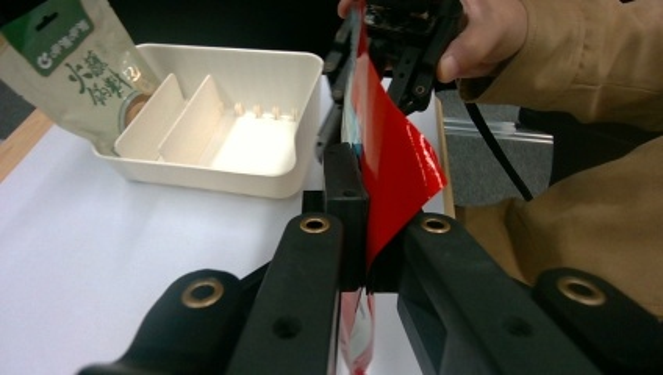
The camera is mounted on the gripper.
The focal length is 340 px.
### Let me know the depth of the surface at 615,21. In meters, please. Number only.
0.277

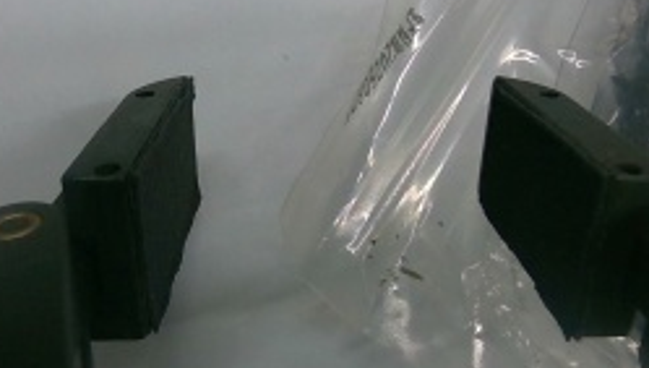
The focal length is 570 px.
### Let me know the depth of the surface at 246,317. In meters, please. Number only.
0.099

